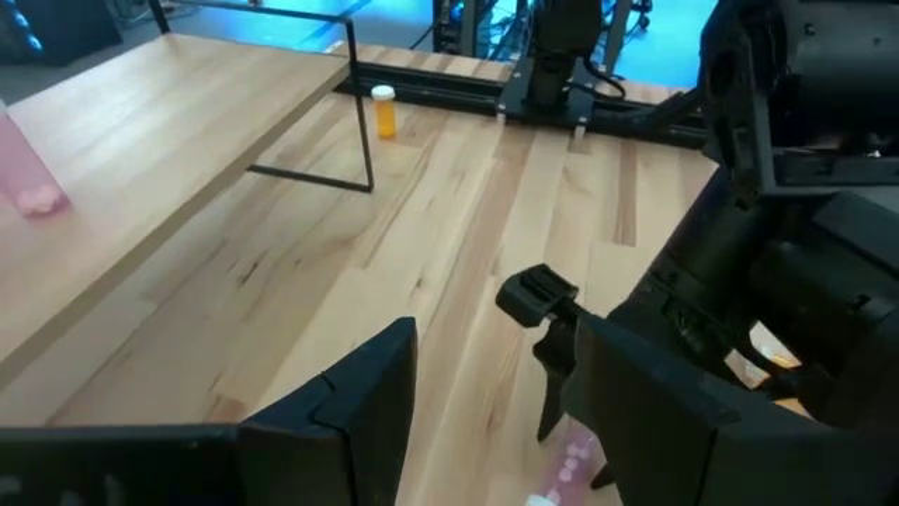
Q: How far to go forward till I'm level with the pink bottle near [30, 187]? Answer in a sentence.
A: The pink bottle near [30, 187] is 0.139 meters ahead.
Q: Operator question: is the pink bottle near [30, 187] on the right of the gripper?
A: No.
Q: The pink bottle near [30, 187] relative to the end effector axis, up/down, as seen from the wrist camera? Tell me briefly.
A: Should be 0.009 meters up.
